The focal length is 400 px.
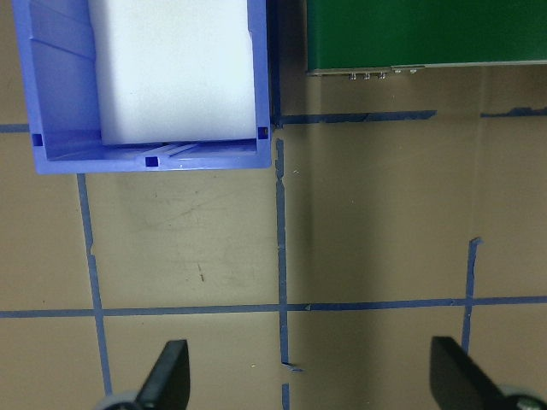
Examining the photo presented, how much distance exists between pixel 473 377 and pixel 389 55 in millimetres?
332

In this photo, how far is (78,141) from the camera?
38.8 centimetres

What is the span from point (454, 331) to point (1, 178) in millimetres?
603

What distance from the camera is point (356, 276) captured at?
502 millimetres

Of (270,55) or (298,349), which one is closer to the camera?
(270,55)

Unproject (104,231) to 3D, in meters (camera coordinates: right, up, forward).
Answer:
(-0.216, -0.032, 0.495)

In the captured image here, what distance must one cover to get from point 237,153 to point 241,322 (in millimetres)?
262

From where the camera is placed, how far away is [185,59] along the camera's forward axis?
1.368 ft

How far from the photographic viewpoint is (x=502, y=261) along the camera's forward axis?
494 mm

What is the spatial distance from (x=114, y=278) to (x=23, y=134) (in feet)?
0.670

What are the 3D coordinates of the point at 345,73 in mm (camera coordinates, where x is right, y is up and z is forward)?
(67, 129, 386)

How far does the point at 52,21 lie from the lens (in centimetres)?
34.7

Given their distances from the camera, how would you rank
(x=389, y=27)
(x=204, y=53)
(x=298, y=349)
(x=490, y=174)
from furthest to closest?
(x=298, y=349), (x=490, y=174), (x=204, y=53), (x=389, y=27)

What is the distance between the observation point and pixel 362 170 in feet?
1.549

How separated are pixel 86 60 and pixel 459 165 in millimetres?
427

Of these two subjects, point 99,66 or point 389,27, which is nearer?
point 389,27

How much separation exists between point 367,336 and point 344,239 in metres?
0.137

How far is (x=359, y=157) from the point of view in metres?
0.469

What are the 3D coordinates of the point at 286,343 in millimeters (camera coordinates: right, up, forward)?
(13, -184, 524)

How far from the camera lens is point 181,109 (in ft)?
1.399

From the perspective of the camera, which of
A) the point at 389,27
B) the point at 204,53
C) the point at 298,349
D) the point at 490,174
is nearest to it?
the point at 389,27

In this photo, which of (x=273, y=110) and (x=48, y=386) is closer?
(x=273, y=110)

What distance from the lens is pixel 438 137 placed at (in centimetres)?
46.2
